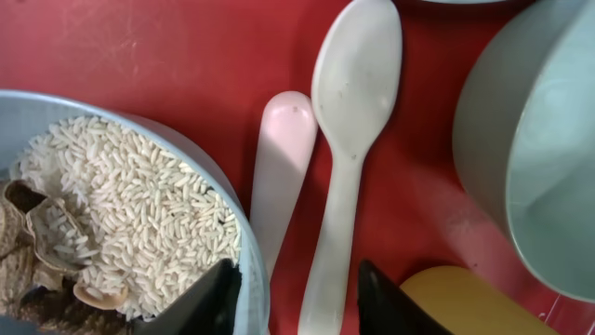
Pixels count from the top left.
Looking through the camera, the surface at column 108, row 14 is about ten centimetres away.
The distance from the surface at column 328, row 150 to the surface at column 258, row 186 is three centimetres.
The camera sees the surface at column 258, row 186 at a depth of twelve centimetres.
